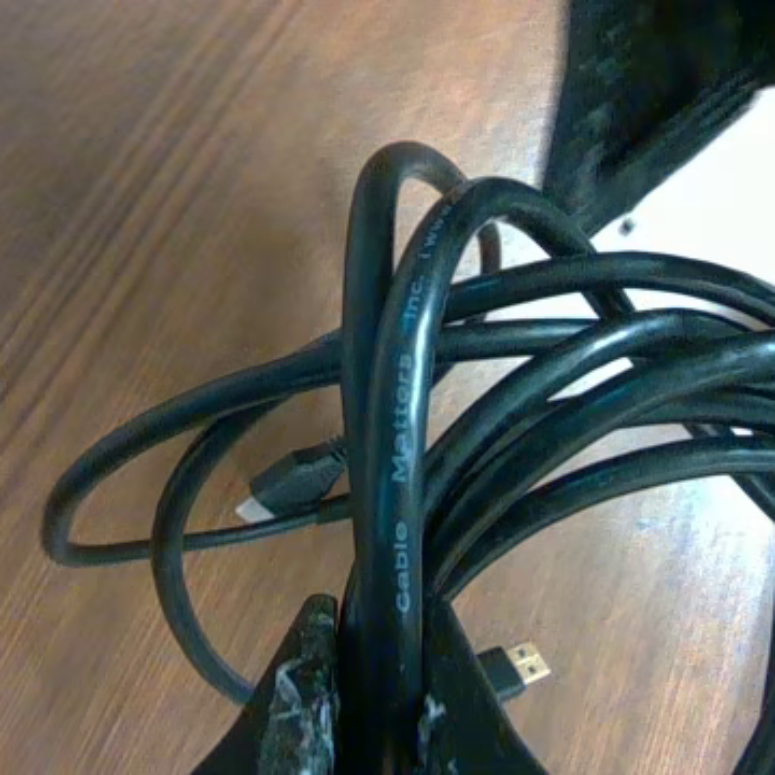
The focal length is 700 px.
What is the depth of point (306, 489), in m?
0.260
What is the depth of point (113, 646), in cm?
25.2
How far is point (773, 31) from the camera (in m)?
0.168
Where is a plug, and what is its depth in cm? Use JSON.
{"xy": [291, 485], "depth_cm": 25.8}
